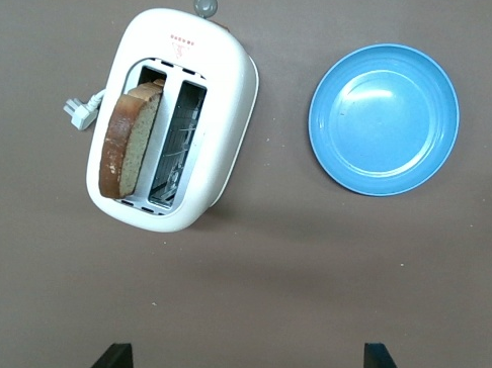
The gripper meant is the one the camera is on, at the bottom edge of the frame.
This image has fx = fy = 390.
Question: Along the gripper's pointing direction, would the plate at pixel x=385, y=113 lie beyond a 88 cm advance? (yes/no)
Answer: No

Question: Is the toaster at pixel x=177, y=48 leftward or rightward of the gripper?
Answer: The toaster at pixel x=177, y=48 is positioned to the gripper's left.

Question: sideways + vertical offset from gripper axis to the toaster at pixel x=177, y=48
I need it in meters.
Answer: Aligning the claw with the toaster at pixel x=177, y=48 in the tool frame takes 0.082 m to the left and 0.192 m up.

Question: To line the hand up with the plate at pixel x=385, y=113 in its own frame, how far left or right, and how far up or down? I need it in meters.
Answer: The sideways and vertical offset from the gripper's axis to the plate at pixel x=385, y=113 is 0.160 m to the right and 0.151 m up.

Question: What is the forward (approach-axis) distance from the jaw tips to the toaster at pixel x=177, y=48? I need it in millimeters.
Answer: The approach depth from the fingertips to the toaster at pixel x=177, y=48 is about 226 mm.

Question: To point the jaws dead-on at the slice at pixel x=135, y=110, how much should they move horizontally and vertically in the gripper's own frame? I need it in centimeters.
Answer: Aligning the claw with the slice at pixel x=135, y=110 in the tool frame takes 10.8 cm to the left and 12.6 cm up.

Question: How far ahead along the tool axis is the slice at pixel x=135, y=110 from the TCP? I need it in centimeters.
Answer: Counting only the direction the gripper points, the slice at pixel x=135, y=110 is ahead of the jaw tips by 17.9 cm.

